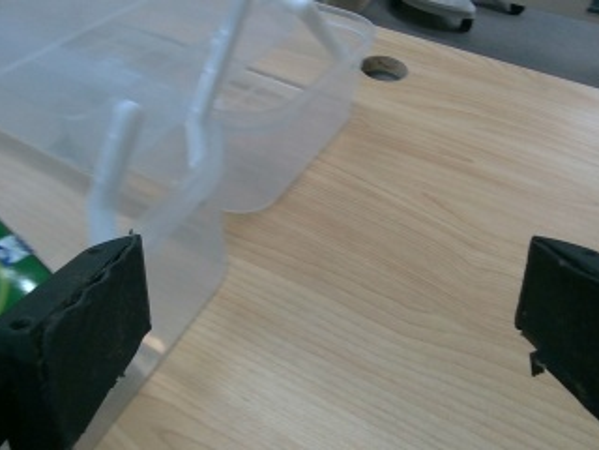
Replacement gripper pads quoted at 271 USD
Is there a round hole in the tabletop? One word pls Yes
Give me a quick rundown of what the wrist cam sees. The view looks down at a light wood-grain table with clear plastic containers on the left. Two dark gripper fingers come in from the left and right edges, and part of something green shows at the far left. Grey floor is visible past the table at the top right.
Looking at this photo, what's the depth of the box wall at (180, 254) (cm)? Use a full sentence. The distance between the lens and the box wall at (180, 254) is 24.2 centimetres.
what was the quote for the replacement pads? The replacement gripper pads were quoted at 271 USD.
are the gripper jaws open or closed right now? Open, nothing between them
Find the depth of the spot at pixel (418, 299). Measure in cm. Use a full sentence. The distance from the camera to the spot at pixel (418, 299) is 25.7 centimetres.
Are the camera and the spot at pixel (203, 364) separated by more than 49 centimetres? Reply YES or NO. NO
